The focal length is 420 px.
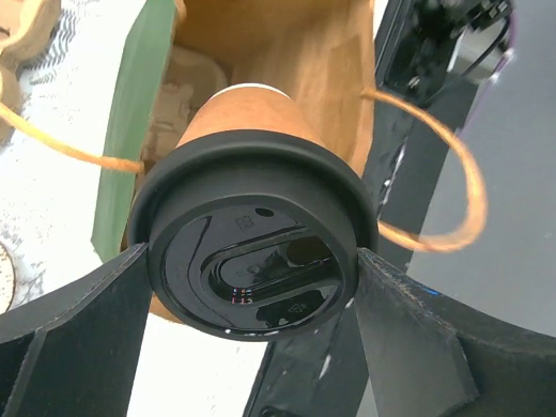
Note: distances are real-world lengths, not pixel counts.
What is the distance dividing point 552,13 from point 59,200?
25.92 inches

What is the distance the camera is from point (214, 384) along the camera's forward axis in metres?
0.480

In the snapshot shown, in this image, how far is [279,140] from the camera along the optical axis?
0.128 m

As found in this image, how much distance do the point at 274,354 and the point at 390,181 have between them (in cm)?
24.9

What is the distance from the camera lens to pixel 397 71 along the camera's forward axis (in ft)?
1.700

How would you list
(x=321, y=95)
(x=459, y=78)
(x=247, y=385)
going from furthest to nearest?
(x=459, y=78) → (x=247, y=385) → (x=321, y=95)

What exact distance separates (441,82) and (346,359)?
356 mm

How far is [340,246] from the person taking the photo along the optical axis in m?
0.127

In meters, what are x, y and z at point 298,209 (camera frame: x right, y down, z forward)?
(0.006, 0.000, 0.121)

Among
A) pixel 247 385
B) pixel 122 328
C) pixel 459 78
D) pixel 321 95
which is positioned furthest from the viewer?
pixel 459 78

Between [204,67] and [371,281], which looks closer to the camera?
[371,281]

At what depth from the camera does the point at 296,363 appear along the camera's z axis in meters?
0.495

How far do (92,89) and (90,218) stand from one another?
0.490 ft

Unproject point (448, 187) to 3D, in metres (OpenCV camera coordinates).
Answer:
(0.210, -0.026, 0.528)

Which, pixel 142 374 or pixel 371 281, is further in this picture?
pixel 142 374

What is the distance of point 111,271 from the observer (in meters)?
0.112

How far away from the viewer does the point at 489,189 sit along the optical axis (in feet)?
1.758

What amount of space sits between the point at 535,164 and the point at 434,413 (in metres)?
0.561

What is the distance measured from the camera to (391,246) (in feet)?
1.690

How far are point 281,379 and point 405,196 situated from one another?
264mm

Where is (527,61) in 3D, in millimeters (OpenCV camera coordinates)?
(320, -189, 548)

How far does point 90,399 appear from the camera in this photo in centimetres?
8.9

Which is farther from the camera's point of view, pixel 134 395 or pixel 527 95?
pixel 527 95
